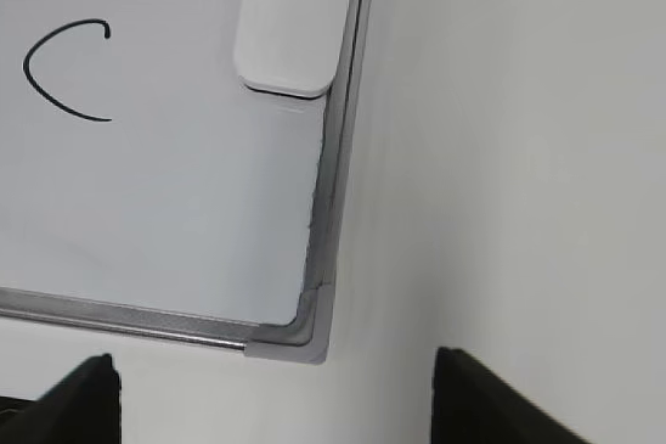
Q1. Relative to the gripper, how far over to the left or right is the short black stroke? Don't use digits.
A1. eleven centimetres left

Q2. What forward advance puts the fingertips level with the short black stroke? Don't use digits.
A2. thirty-two centimetres

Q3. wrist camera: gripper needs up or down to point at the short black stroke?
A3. up

